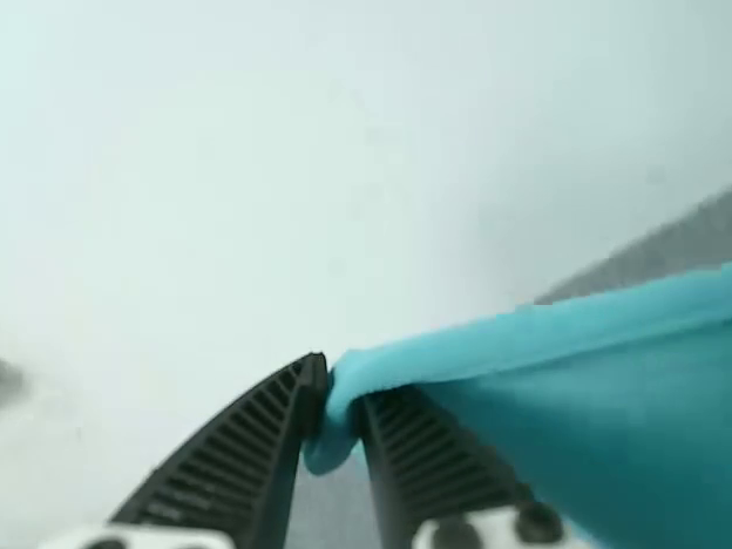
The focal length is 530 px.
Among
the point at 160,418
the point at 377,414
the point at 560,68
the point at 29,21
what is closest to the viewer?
the point at 377,414

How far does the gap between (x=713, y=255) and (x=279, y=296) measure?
36.3cm

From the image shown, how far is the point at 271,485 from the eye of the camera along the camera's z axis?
8.9 centimetres

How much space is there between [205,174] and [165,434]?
0.961 feet

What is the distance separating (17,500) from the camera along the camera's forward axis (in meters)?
0.574

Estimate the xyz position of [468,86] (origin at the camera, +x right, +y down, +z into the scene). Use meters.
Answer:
(0.077, -0.142, 0.401)

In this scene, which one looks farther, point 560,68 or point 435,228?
point 435,228

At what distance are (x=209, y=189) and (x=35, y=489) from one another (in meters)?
0.409

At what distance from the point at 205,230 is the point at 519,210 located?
10.45 inches

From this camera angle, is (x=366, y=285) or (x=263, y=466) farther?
(x=366, y=285)

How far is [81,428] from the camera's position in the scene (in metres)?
0.529

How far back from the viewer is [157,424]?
0.540m

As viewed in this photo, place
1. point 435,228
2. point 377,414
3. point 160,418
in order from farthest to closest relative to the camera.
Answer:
1. point 160,418
2. point 435,228
3. point 377,414

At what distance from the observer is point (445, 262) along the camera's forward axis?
1.571 ft

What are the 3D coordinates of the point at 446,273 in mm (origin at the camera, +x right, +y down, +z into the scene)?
(74, -1, 486)

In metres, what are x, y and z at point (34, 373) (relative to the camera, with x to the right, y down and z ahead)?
(-0.303, 0.091, 0.484)

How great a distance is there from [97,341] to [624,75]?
0.492 meters

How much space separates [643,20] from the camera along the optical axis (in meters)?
0.392

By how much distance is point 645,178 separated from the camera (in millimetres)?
457

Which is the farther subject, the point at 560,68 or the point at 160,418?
the point at 160,418

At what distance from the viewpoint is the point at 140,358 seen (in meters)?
0.493

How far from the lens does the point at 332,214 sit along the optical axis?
0.439 meters

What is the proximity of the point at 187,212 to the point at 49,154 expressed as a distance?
0.334 feet
